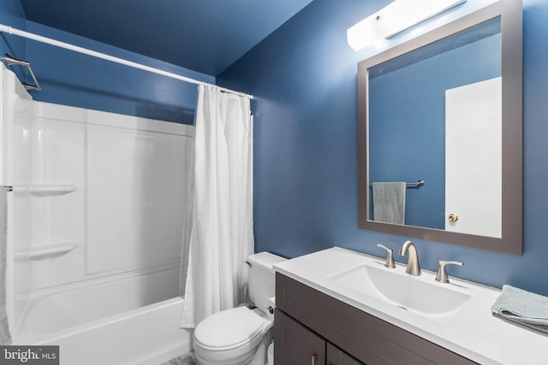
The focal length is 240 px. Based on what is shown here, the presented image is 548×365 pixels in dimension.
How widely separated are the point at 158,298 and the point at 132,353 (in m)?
0.75

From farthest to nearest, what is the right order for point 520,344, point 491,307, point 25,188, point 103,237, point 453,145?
point 103,237
point 25,188
point 453,145
point 491,307
point 520,344

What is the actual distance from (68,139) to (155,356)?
1.84 m

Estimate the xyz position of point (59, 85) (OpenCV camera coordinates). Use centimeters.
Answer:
(-183, -83, 204)

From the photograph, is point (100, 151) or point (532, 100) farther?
point (100, 151)

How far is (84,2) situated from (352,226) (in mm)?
2403

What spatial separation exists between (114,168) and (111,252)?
0.76 metres

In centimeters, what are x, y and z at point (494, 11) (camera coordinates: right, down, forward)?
(85, -66, 92)

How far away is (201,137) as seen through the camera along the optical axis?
180 cm

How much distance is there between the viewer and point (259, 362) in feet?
4.76

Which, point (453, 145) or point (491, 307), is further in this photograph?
point (453, 145)

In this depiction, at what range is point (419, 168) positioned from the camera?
1160mm

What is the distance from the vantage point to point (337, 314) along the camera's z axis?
89 centimetres

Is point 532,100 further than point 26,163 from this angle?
No

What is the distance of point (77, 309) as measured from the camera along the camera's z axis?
6.42ft

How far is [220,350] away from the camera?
4.15 ft

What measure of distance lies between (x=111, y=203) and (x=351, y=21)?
236 cm

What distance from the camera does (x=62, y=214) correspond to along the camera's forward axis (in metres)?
1.96

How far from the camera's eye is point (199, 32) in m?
2.02

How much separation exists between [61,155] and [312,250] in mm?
2158

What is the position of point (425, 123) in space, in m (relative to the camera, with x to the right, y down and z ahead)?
(0.72, -0.28, 1.14)

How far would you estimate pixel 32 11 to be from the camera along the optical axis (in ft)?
5.92

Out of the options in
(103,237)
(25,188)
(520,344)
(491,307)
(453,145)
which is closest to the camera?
(520,344)
